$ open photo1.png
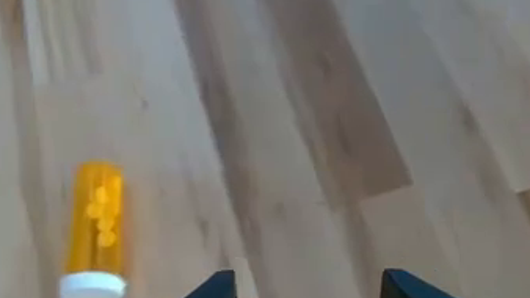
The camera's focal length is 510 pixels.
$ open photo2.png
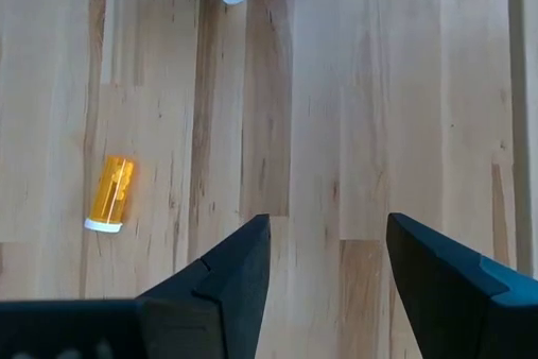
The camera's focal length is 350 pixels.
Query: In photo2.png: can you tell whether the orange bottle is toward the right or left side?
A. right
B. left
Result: B.
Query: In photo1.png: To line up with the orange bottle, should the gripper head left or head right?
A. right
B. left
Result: B.
